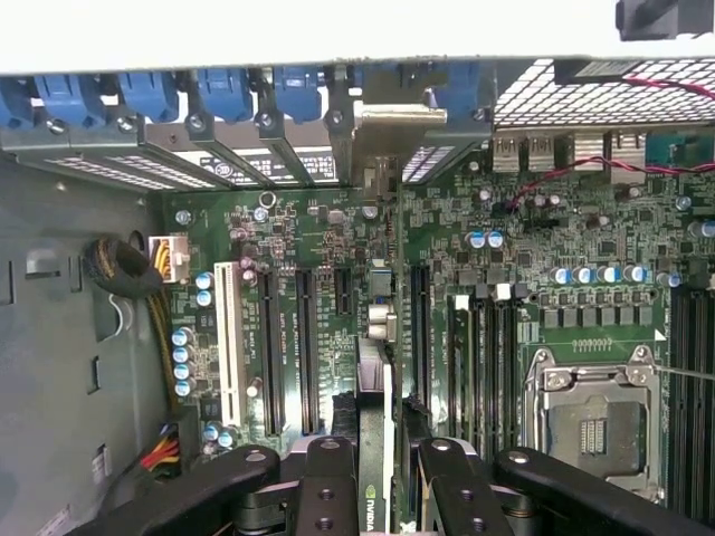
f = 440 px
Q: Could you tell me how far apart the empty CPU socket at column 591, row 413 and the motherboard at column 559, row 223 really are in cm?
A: 10.8 centimeters
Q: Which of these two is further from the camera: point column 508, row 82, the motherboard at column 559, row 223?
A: the motherboard at column 559, row 223
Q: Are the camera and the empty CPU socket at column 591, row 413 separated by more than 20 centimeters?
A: yes
